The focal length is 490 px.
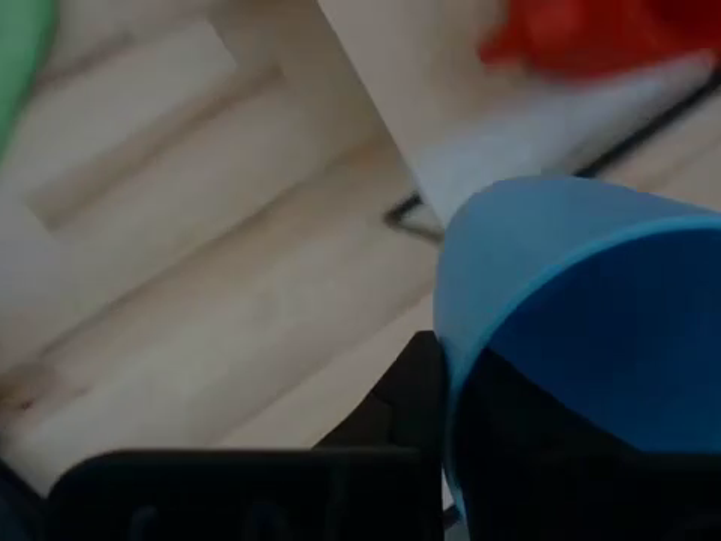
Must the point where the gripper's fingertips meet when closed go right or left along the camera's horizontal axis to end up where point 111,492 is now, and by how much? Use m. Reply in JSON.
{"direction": "left", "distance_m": 0.037}

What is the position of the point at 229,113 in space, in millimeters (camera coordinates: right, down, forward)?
(-95, -114, 363)

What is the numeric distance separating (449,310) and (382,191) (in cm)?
30.0

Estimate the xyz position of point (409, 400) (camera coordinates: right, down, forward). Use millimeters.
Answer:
(7, 19, 72)

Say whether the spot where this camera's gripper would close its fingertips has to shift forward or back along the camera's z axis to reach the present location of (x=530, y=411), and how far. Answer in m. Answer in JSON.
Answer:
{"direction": "back", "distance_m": 0.042}

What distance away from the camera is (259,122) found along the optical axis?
36.8cm

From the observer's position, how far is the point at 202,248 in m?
0.376

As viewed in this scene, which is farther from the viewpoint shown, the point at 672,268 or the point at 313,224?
the point at 313,224

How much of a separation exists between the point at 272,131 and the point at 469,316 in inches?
12.40

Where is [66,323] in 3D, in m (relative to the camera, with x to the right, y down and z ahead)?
(-0.212, 0.039, 0.368)

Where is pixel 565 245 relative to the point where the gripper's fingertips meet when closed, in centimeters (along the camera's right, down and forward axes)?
(1.5, -2.4, -3.0)

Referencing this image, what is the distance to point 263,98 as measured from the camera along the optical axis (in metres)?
0.366

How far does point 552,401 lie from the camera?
6.9 centimetres

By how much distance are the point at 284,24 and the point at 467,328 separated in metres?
0.340

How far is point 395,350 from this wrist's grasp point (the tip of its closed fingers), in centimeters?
31.8

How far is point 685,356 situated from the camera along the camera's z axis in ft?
0.403

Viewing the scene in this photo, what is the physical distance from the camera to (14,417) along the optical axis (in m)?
0.373

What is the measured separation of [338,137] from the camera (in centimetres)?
38.1

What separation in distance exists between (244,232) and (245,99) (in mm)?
97

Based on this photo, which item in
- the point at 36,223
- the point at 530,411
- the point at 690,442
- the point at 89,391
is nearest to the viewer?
the point at 530,411

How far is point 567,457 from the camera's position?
0.169ft

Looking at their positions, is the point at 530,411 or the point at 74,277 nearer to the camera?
the point at 530,411

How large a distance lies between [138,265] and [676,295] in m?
0.348

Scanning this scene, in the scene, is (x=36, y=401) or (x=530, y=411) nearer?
(x=530, y=411)

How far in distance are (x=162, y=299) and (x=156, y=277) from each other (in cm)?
1.8

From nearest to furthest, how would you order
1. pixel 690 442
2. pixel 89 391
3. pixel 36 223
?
pixel 690 442 → pixel 36 223 → pixel 89 391

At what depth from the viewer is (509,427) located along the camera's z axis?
6.2 centimetres
